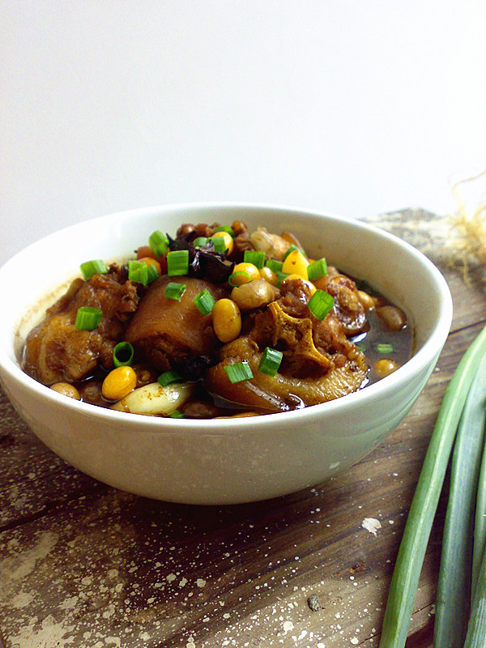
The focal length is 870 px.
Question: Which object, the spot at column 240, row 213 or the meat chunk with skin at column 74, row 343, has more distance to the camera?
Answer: My answer is the spot at column 240, row 213.

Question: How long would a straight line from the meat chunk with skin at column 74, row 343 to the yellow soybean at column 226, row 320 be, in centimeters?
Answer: That's roughly 6 cm.

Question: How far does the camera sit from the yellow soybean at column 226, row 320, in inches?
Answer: Roughly 11 in from the viewpoint.

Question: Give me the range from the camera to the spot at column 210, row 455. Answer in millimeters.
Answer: It's roughly 241 mm from the lens.

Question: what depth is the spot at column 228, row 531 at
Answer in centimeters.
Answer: The spot at column 228, row 531 sits about 27 cm away.

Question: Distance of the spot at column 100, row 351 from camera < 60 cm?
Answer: Yes.

